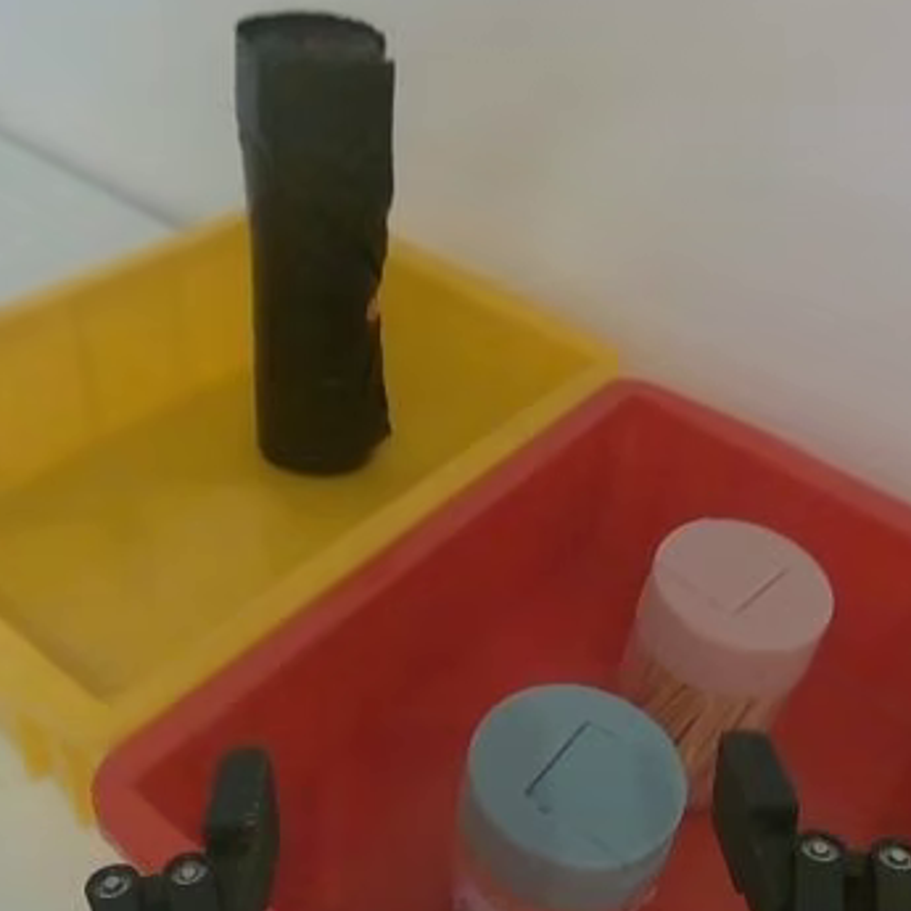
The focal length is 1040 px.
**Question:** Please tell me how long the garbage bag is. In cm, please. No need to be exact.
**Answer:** Around 16 cm, longest side.

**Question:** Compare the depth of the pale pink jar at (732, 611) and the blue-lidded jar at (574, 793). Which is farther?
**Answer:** That would be the pale pink jar.

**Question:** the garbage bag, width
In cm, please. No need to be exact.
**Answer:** roughly 5 cm

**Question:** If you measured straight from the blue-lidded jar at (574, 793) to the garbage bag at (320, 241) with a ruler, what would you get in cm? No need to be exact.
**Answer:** I'd say 21 cm.

